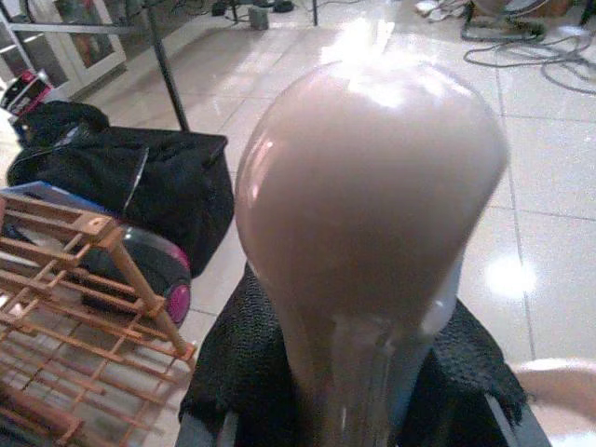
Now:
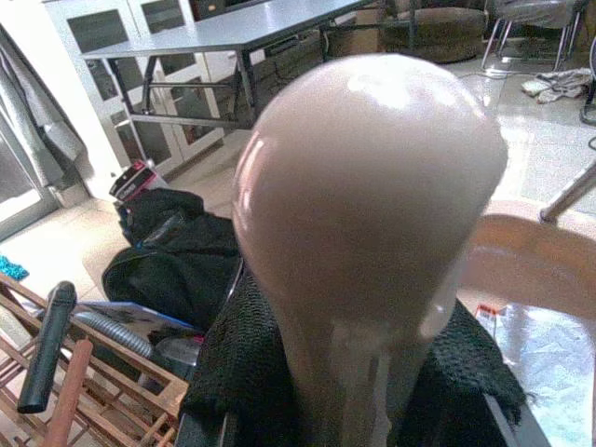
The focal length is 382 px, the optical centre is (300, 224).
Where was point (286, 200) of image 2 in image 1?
moved
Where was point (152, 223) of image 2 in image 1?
[54, 136]
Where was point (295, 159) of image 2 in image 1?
moved
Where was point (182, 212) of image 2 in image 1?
[85, 124]
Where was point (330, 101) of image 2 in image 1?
moved
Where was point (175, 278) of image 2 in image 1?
[83, 168]
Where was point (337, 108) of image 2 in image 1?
moved
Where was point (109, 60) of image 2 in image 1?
out of view
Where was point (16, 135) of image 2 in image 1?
out of view
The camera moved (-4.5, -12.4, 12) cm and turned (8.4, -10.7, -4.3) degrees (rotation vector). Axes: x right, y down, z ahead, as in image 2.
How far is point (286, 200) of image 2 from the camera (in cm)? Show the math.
In image 1: it moved, so can't triangulate
Depth ≈ 6.9 cm
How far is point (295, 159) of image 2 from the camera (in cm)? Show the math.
In image 1: it moved, so can't triangulate
Depth ≈ 6.8 cm
